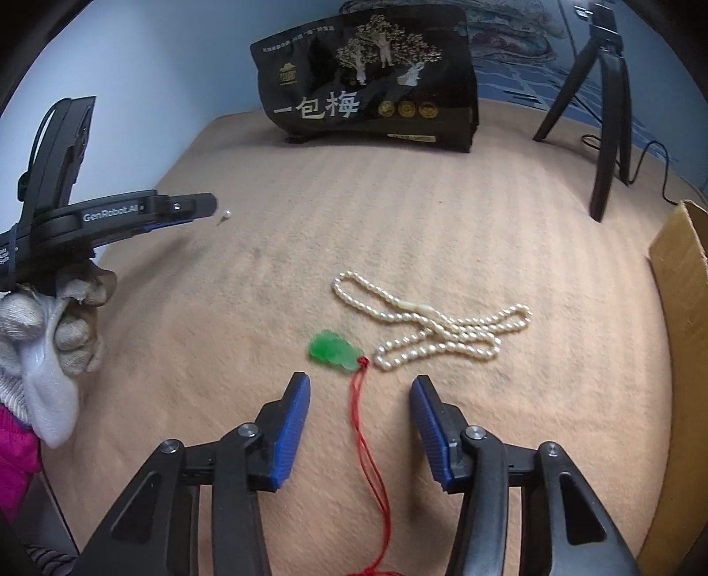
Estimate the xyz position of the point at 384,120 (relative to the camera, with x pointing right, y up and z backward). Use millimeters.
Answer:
(27, 175, -210)

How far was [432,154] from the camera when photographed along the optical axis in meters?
0.21

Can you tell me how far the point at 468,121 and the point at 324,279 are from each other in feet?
0.61

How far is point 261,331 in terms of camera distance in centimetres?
15.5

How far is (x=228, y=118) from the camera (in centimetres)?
39.4

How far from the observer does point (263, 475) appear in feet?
0.20

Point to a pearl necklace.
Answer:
[436,326]

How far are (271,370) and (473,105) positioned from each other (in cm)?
25.9

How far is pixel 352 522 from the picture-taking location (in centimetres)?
9.5

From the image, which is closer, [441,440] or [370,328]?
[441,440]

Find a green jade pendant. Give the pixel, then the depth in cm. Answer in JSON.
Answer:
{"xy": [334, 350], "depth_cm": 13.9}

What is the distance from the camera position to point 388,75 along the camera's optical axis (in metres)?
0.17

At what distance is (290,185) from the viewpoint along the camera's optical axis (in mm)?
228

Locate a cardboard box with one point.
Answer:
(684,355)

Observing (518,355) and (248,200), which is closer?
(518,355)

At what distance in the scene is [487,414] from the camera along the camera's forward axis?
10.7 centimetres

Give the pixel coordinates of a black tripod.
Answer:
[609,111]

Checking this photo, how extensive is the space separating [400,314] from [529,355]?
2.82 inches

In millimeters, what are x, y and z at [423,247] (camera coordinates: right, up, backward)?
(41, 37, -161)

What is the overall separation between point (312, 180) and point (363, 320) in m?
0.15

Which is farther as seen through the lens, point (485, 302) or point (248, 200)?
point (248, 200)
